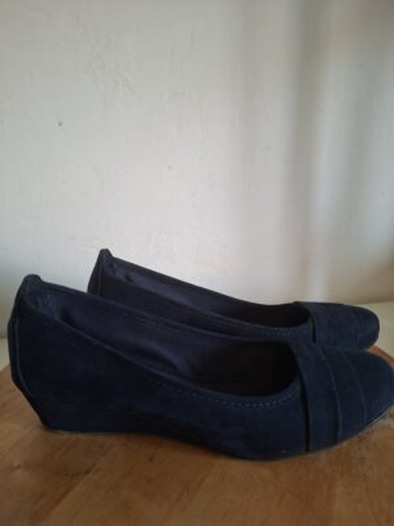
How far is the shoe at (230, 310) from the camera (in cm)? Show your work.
Edges: (91, 275), (377, 340)
Real size across the view ≈ 25.0 cm
Size in the image = sqrt((377 - 91)^2 + (340 - 275)^2) = 293 px
Focal length ≈ 350 px
Distance = focal length * real size / size in the image = 350 * 25.0 / 293 = 29.9 cm
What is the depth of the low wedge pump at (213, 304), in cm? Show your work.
Edges: (91, 274), (376, 341)
Real size across the view ≈ 25.0 cm
Size in the image = sqrt((376 - 91)^2 + (341 - 274)^2) = 293 px
Distance = focal length * real size / size in the image = 350 * 25.0 / 293 = 29.9 cm
